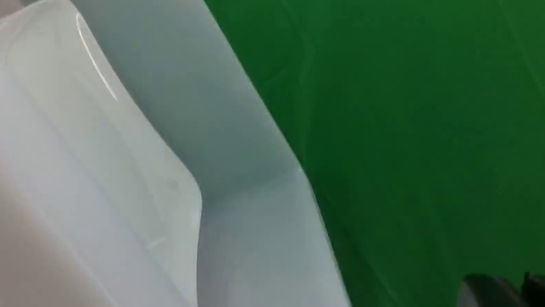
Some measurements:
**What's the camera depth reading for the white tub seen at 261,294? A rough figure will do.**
~19 inches

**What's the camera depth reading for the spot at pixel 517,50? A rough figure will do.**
~25 inches

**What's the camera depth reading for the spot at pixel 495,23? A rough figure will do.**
~24 inches

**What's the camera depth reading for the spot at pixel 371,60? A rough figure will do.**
~26 inches

